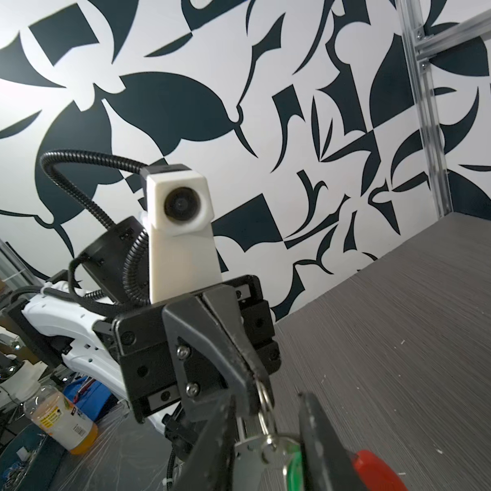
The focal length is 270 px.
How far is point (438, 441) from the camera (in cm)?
37.2
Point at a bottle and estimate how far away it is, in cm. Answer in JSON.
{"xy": [50, 410], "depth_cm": 60.6}
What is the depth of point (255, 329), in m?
0.20
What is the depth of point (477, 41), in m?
0.55
